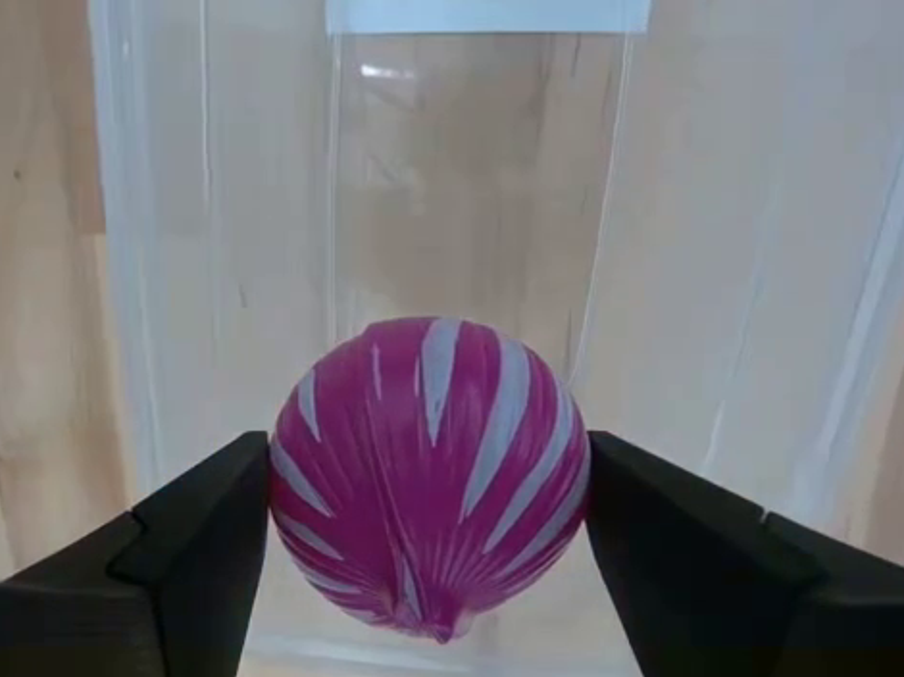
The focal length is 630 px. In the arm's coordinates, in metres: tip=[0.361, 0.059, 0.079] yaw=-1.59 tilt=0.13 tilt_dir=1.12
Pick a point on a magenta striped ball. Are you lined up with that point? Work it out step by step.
Magenta striped ball: at (431, 441)
Spot straight below the gripper: (442, 457)
Error right in the picture ≈ -0.002 m
Error up in the picture ≈ 0.012 m
Picture right, in the arm's axes = (cos(yaw), sin(yaw)) = (cos(-1.59), sin(-1.59)) = (-0.019, -1.000)
Picture up, in the arm's axes = (-sin(yaw), cos(yaw)) = (1.000, -0.019)
Move = error right × picture right + error up × picture up = -0.002 × (-0.019, -1.000) + 0.012 × (1.000, -0.019) = (0.012, 0.002) m
Target = tip + move = (0.361, 0.059) + (0.012, 0.002) = (0.373, 0.061) m
Length of the move = √(0.012² + 0.002²) = 0.012 m
Lined up (within 0.02 m)? 0.012 < 0.02, so yes
